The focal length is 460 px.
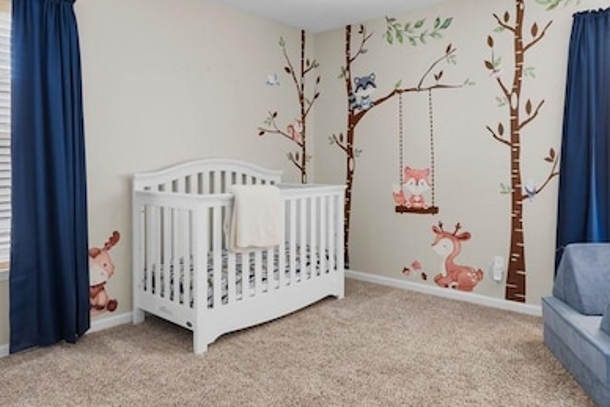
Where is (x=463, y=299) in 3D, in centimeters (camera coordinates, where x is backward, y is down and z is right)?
(-354, 71, 120)

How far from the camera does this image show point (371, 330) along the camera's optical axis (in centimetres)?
293

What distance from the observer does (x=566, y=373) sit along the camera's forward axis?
2.30m

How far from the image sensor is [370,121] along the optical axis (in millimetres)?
4004

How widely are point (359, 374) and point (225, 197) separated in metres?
1.21

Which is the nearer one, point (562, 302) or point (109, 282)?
point (562, 302)

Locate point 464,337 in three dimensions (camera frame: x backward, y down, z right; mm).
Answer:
(-2813, 788, 957)

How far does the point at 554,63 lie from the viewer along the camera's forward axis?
2.98 meters

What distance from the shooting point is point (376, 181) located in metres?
4.03

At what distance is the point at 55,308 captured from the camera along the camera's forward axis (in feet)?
8.87

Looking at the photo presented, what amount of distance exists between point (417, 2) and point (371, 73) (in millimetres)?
707

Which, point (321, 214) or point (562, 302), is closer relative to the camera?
point (562, 302)

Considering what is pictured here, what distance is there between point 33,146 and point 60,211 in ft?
1.24

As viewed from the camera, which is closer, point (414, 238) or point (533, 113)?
point (533, 113)

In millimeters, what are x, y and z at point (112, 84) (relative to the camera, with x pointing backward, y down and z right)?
(-2943, -777, -1238)

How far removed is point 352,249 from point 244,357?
190cm

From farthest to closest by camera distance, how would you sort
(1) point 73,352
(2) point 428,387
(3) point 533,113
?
1. (3) point 533,113
2. (1) point 73,352
3. (2) point 428,387

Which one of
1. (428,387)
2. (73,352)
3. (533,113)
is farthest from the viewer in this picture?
(533,113)

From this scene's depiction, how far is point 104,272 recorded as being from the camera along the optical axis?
300 centimetres

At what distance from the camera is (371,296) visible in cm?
366

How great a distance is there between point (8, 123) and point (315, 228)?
2021 millimetres

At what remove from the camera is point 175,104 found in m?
3.30

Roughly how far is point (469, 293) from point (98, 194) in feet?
8.88
